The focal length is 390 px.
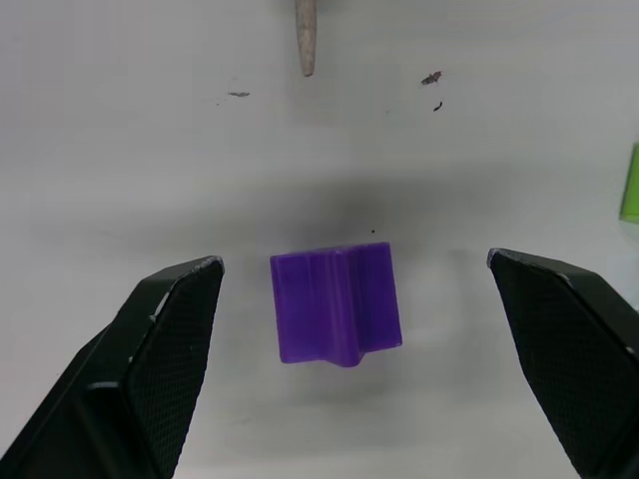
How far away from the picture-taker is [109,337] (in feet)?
0.20

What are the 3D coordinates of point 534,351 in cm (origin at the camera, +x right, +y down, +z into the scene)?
(4.6, 2.5, 8.3)

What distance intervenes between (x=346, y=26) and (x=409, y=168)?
0.05 metres

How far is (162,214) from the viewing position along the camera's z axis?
0.12 meters

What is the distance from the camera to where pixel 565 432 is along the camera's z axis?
0.07 meters

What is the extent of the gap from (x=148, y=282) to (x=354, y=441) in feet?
0.25

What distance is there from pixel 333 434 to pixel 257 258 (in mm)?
55

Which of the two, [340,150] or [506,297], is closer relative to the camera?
[506,297]

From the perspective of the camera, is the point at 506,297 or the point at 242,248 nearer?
the point at 506,297

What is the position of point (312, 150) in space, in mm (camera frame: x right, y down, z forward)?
(-2, -27, 122)

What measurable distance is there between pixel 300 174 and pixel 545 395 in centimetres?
8.5

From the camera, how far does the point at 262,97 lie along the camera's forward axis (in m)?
0.12

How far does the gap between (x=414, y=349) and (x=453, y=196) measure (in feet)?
0.16

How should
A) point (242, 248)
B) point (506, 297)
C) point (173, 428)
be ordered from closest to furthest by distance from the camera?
point (173, 428)
point (506, 297)
point (242, 248)

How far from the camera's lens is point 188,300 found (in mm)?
77

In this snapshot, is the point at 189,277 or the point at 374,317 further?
the point at 374,317

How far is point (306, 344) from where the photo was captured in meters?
0.10

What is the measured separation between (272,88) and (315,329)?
74 mm

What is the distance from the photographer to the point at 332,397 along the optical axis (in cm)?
11.3

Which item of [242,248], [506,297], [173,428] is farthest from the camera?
[242,248]

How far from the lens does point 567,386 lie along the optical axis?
72 mm

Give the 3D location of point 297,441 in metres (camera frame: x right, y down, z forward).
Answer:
(-0.006, 0.057, 0.108)

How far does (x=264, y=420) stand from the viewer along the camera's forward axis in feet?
0.34
